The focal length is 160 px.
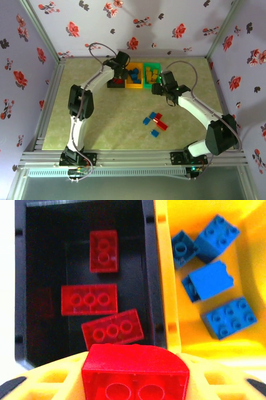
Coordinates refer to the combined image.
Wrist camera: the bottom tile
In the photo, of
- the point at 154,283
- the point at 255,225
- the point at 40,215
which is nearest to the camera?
the point at 154,283

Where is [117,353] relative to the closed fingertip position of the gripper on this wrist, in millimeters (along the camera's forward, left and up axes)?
(-15, 9, 3)

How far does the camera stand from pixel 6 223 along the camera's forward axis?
0.22m

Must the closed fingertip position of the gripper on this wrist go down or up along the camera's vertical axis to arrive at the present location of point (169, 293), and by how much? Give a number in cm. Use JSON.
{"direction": "up", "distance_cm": 3.5}

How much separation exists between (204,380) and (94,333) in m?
0.14

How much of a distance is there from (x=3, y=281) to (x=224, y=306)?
0.28 meters

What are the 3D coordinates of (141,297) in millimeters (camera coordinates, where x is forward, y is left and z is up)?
(204, -11, 3)

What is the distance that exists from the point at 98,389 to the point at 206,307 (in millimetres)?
167

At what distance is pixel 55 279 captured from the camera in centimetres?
18.0

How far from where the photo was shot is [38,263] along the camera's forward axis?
0.15m

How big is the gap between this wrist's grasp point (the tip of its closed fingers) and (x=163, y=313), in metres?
0.04

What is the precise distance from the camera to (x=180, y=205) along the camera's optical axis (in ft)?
0.51

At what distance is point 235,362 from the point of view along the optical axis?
0.528ft

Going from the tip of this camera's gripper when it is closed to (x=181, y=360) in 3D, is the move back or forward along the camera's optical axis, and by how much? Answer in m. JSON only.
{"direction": "back", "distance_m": 0.017}

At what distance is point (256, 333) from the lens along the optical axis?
183 millimetres

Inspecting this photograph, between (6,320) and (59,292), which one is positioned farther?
(6,320)

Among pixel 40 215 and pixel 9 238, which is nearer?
pixel 40 215

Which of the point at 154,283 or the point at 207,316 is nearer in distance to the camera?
the point at 154,283

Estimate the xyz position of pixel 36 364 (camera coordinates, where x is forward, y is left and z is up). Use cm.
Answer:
(14.0, 8.3, -5.6)

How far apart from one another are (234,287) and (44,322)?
0.22 meters

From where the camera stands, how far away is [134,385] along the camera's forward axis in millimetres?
72

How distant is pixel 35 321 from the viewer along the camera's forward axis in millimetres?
142

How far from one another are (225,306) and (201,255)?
0.214 feet

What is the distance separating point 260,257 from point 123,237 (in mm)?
154

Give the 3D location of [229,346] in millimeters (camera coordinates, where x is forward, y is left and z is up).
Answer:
(187, -111, -54)

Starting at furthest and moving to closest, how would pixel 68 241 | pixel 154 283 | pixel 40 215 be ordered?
pixel 68 241 → pixel 40 215 → pixel 154 283

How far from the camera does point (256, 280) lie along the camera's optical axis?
176mm
